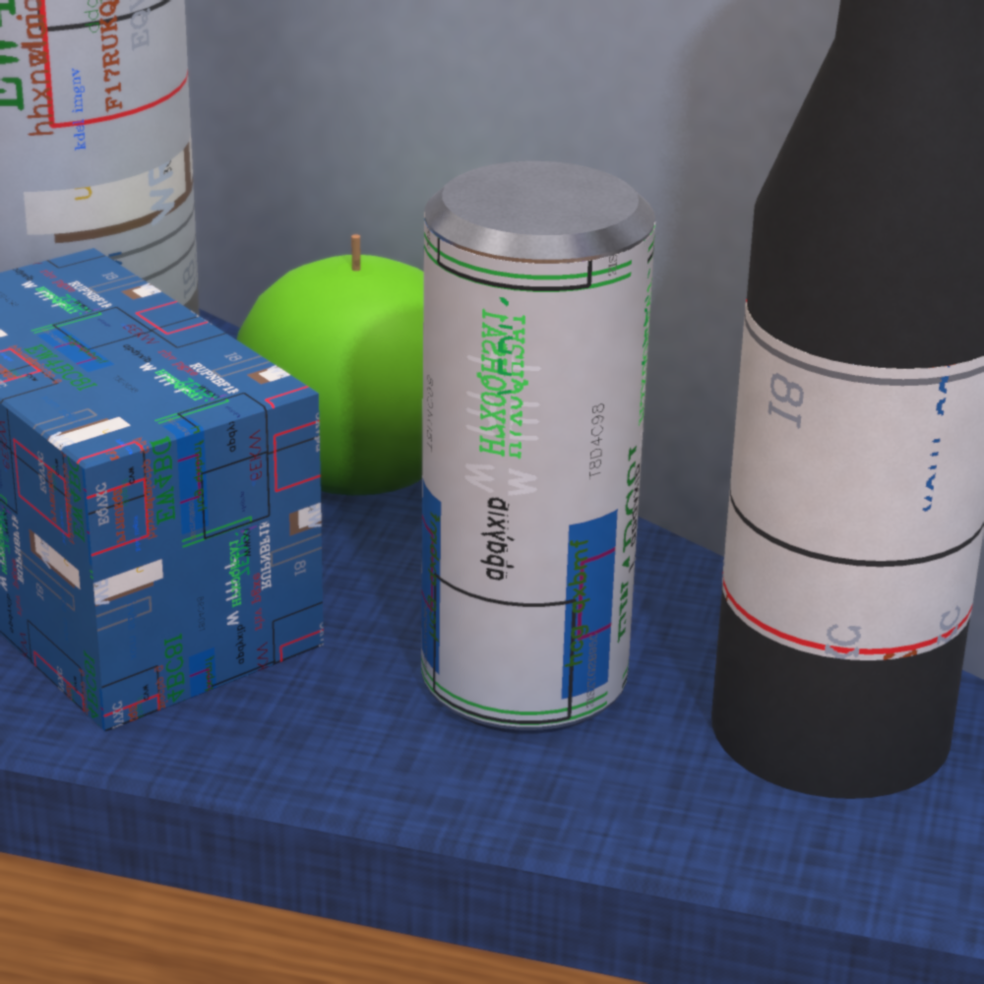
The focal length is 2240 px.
In this image, is the can at (x=531, y=440) narrower than 0.1 m?
Yep
Please report the distance between the lens and the can at (x=531, y=440).
The z-distance from the camera to the can at (x=531, y=440) is 0.512 m.
Distance of the box at (x=149, y=493) from the lens?
The box at (x=149, y=493) appears at a camera distance of 0.531 m.
I'd like the real length of the can at (x=531, y=440), please.
Along its longest axis, the can at (x=531, y=440) measures 0.140 m.
How far is the box at (x=149, y=493) located from the can at (x=531, y=440)?
The real-world distance between the box at (x=149, y=493) and the can at (x=531, y=440) is approximately 0.093 m.
